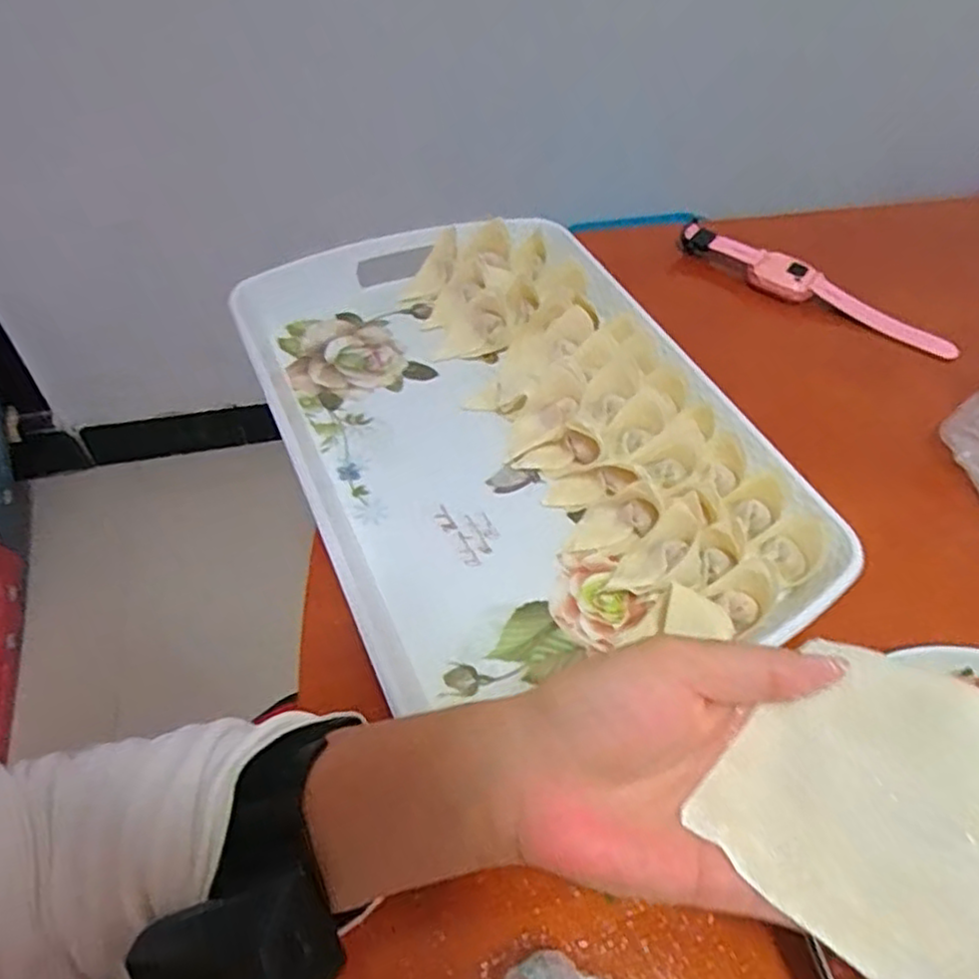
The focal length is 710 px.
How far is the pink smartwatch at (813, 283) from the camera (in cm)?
53.7
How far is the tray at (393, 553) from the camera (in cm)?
41.9
